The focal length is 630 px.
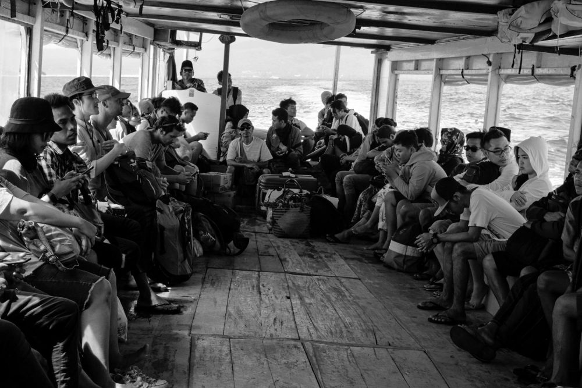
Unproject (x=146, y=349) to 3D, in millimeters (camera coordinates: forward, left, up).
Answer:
(3039, 702, -754)

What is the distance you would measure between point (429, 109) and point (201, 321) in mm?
6874

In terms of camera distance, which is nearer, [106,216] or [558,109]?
[106,216]

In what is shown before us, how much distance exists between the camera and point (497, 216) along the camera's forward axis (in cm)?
430

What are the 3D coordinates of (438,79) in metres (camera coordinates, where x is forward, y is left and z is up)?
(9.66, -2.28, 1.77)

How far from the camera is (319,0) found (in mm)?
6383

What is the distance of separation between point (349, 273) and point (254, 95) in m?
40.8

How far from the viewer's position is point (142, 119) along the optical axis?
759 cm

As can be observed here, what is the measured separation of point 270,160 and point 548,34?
4190mm

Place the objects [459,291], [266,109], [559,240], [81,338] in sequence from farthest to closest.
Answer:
1. [266,109]
2. [459,291]
3. [559,240]
4. [81,338]

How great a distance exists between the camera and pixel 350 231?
22.0ft

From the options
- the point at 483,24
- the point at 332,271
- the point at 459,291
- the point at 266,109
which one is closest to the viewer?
the point at 459,291

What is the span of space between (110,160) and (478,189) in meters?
2.49

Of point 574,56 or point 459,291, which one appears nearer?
point 459,291

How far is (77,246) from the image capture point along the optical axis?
2771 mm

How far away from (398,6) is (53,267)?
15.5ft

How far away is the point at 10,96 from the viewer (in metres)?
6.27

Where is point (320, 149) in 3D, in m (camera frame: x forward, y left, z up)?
(9.14, -0.44, 0.65)

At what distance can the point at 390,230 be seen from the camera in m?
6.12

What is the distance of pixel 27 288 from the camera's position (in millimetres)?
2430

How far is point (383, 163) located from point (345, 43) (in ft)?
15.6

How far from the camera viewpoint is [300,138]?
8672 millimetres

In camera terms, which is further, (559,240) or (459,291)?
(459,291)
